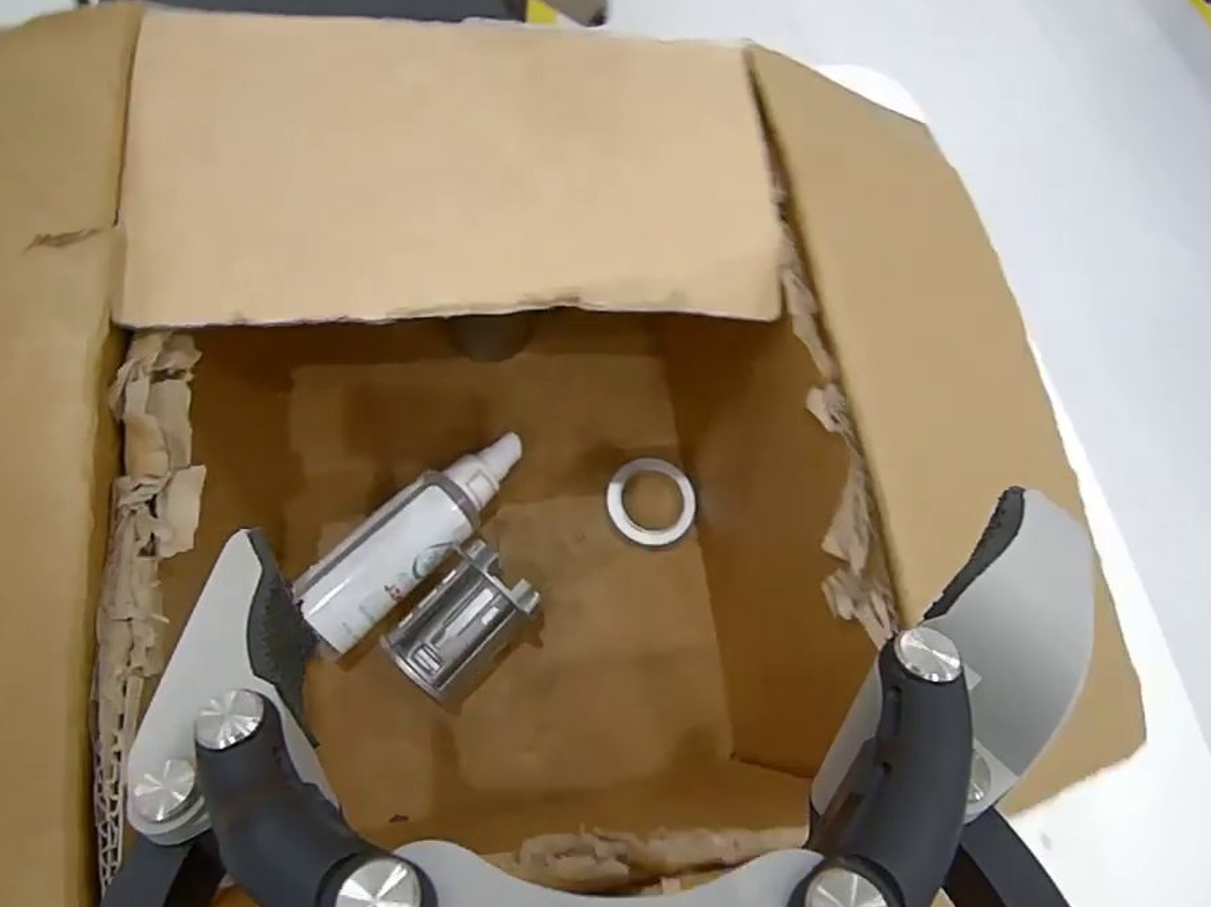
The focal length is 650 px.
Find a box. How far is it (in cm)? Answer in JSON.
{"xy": [455, 180], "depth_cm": 22.4}
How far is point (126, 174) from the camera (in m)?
0.20
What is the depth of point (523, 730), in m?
0.31
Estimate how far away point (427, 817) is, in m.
0.29
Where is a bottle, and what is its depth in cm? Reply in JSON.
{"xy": [405, 550], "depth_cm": 29.7}
